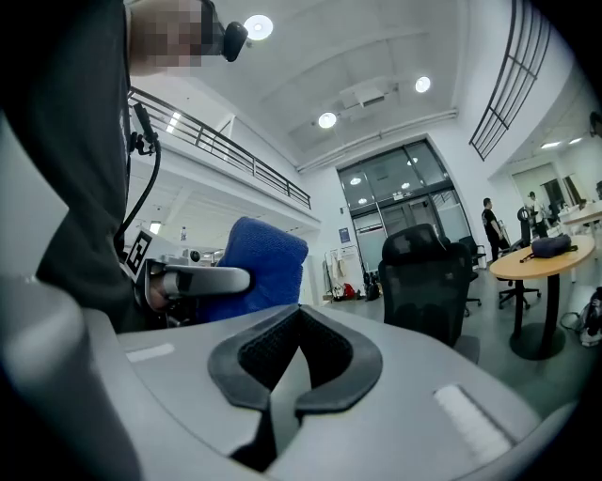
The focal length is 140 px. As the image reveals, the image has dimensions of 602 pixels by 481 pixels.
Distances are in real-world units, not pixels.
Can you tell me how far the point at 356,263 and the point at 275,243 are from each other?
4.04 m

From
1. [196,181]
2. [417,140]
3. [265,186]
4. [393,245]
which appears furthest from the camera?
[417,140]

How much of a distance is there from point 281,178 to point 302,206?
983 millimetres

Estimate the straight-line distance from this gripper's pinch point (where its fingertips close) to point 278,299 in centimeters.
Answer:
3.7

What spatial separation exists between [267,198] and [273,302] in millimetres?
2807

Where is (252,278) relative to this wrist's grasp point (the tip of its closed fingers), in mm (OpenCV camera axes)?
(-43, -10, 27)

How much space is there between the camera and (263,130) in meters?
3.41

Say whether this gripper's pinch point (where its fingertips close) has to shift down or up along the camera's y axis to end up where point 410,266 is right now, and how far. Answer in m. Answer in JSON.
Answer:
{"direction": "down", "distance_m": 0.101}

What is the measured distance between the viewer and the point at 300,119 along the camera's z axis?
11.398ft

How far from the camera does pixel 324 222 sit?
461.9 cm

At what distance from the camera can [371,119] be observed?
3522mm

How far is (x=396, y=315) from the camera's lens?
2.033 feet

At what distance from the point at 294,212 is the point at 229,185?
1.83 metres

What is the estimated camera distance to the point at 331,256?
13.587 feet

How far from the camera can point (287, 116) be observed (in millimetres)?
3287

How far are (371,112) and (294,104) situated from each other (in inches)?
89.06

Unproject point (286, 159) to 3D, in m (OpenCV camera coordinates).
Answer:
(-0.577, -2.658, 4.550)

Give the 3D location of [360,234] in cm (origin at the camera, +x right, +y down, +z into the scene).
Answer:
(176.1, -4.2, 415.2)

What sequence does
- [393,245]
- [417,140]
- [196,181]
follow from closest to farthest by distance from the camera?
[393,245] < [196,181] < [417,140]

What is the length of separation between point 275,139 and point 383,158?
3.64 metres

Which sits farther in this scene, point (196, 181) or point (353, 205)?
point (353, 205)

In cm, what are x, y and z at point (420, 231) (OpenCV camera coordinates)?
(52.0, -1.8, 52.1)

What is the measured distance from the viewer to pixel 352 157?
14.143ft

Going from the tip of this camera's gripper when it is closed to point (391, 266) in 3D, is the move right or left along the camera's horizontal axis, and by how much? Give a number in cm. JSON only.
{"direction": "right", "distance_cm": 50.3}

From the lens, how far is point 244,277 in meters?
0.13

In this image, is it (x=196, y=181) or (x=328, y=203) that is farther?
(x=328, y=203)
